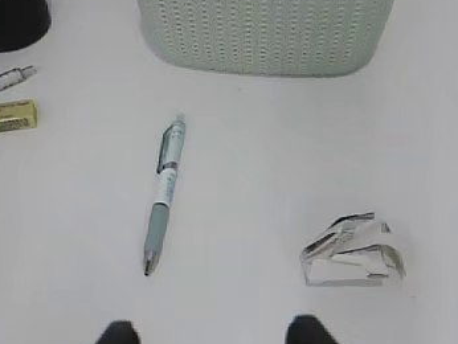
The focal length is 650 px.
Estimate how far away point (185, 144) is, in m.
0.47
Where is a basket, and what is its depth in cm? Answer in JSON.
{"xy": [294, 7], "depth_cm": 46.2}
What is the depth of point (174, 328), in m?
0.38
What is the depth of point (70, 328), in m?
0.38
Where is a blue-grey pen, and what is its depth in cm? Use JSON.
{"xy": [174, 136], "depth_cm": 46.9}
